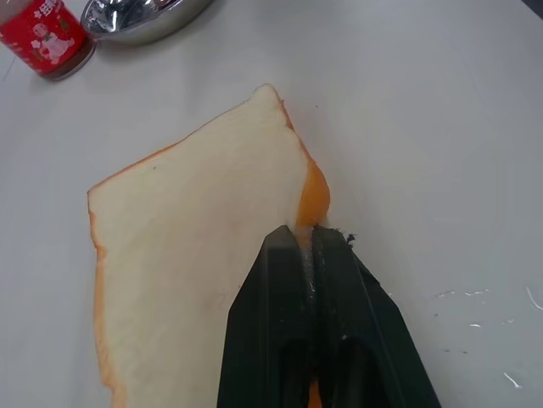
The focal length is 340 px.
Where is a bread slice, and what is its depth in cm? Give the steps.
Position in the image: (181, 221)
Endpoints: (95, 331), (329, 192)
Size in pixels = √((329 − 95)² + (331 − 192)²) = 272 px
Actual size ≈ 10.1 cm
Depth = focal length × actual size ÷ size in pixels = 340 × 10.1 ÷ 272 = 12.6 cm
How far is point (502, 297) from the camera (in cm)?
10.6
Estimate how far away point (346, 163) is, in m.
0.14
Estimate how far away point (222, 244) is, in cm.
11.7
